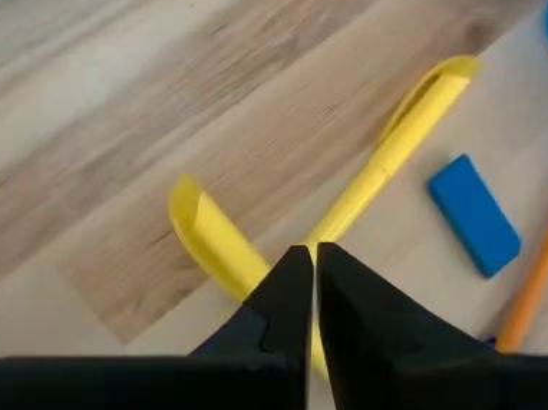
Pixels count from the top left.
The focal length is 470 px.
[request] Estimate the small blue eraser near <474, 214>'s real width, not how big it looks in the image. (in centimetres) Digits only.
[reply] 2.3
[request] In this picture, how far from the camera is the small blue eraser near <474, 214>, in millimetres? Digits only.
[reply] 191
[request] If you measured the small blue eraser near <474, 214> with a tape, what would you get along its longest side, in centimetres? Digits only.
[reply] 4.8
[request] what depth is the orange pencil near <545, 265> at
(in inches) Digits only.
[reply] 7.7
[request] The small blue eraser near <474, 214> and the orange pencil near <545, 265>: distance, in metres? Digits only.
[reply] 0.040
